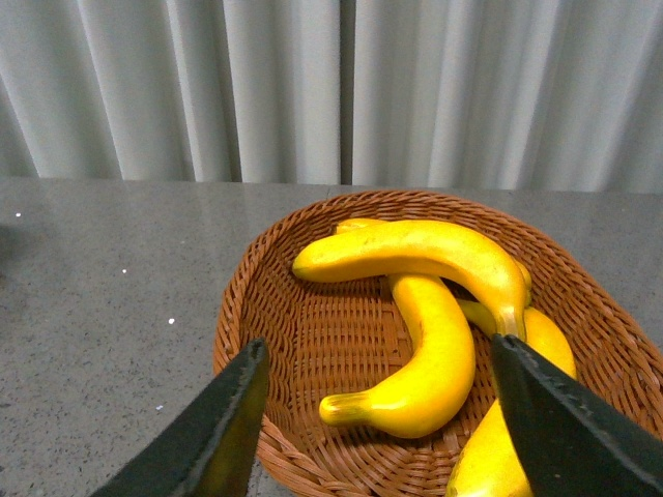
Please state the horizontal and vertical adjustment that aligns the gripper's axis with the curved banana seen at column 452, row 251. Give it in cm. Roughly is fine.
8 right; 8 down
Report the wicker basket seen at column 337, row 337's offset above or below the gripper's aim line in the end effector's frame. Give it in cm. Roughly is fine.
15 down
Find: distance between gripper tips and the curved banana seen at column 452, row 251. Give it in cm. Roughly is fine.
22
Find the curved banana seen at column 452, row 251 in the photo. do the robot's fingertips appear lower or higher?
lower
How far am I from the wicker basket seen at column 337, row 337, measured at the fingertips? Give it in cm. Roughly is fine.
23
